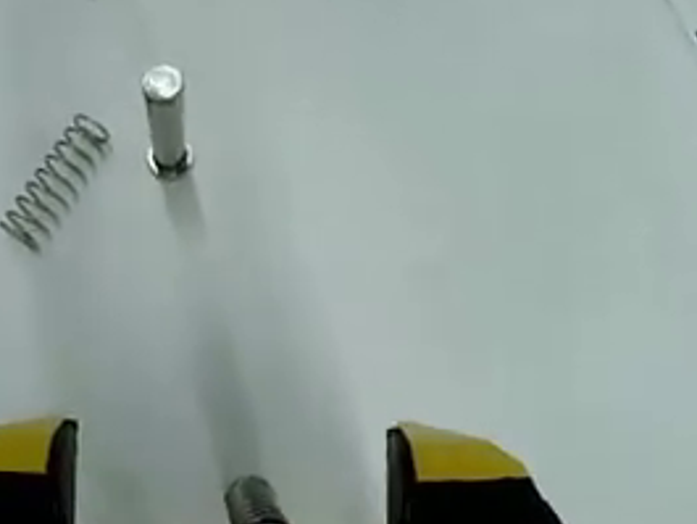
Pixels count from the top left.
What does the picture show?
A coiled spring and an upright metal pin sit on a pale surface, with a ribbed metal piece near two yellow-and-black gripper fingers.
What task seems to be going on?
Handling or assembling small metal parts
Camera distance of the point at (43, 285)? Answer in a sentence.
As far as I can tell, the point at (43, 285) is 0.175 m from the camera.
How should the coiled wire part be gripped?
Gently, without crushing the coils
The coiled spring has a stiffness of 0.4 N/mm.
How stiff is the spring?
The spring's stiffness is 0.4 N/mm.
